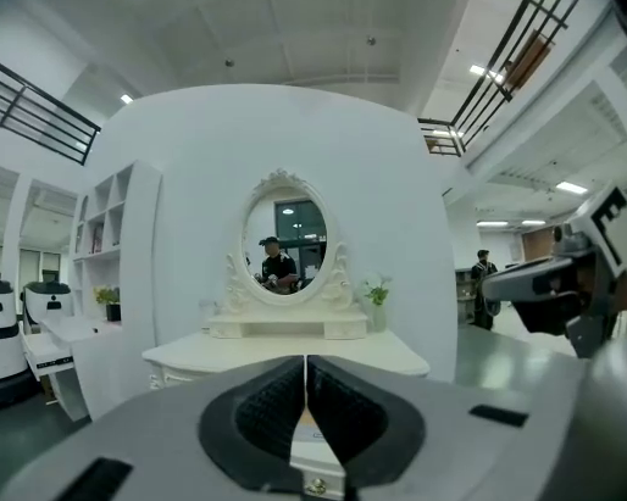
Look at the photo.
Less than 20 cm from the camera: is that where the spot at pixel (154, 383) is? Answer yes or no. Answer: no
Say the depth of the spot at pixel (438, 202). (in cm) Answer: 90.8 cm
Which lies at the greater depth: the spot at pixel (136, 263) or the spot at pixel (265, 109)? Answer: the spot at pixel (265, 109)
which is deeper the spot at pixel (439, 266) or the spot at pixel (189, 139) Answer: the spot at pixel (189, 139)
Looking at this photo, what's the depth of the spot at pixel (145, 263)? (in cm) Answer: 96.0 cm
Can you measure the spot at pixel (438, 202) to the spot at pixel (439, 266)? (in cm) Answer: 35.2 cm
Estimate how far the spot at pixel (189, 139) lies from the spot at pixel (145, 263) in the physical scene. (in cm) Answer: 101.1 cm
